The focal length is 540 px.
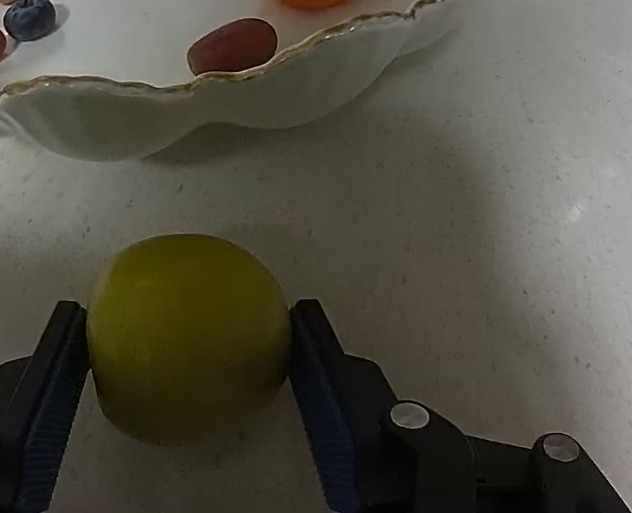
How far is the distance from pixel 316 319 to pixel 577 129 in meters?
0.142

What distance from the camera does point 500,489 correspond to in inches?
3.07

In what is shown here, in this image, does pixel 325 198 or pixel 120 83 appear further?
pixel 325 198

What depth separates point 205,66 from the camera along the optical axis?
0.169 m

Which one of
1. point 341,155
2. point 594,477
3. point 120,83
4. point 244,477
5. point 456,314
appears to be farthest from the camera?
point 341,155

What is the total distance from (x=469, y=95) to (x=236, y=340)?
142 millimetres

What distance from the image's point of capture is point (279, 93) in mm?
120

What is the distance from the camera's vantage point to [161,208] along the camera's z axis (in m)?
0.162

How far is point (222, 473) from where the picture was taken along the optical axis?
0.126 meters

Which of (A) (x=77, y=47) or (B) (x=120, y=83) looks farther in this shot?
(A) (x=77, y=47)

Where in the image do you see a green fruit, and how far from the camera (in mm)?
(188, 336), 98 mm

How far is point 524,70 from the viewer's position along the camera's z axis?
0.674ft

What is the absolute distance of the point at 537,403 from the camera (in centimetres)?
14.0

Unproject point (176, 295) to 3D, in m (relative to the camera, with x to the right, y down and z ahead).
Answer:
(-0.026, 0.008, 0.100)

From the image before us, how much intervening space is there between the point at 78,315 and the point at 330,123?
0.111 meters

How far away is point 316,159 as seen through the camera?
0.175m

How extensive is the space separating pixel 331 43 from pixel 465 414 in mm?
100

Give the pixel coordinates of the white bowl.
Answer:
[353,84]

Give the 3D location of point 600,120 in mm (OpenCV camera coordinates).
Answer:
(120, -49, 195)
